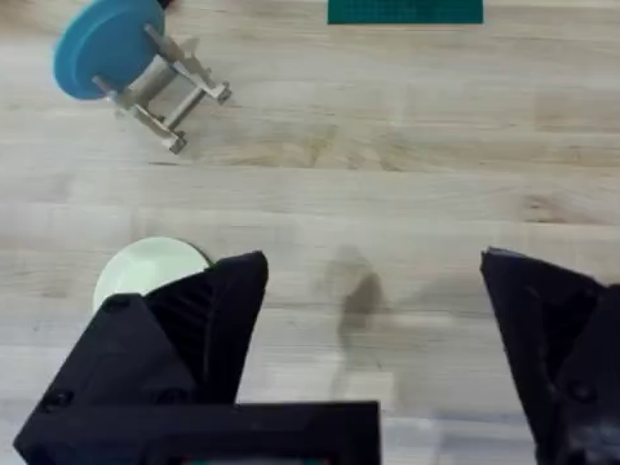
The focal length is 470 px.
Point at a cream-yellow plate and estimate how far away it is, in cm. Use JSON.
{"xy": [146, 274], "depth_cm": 44.1}
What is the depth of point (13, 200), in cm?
46.6
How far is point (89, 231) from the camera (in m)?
0.46
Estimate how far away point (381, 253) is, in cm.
44.2
